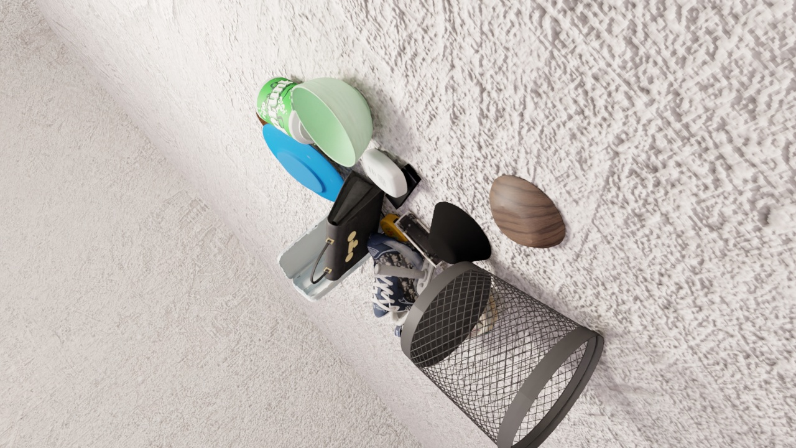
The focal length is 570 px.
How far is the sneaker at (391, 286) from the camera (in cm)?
115.8
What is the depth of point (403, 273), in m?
1.051
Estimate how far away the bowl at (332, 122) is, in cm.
90.3
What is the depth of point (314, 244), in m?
1.222
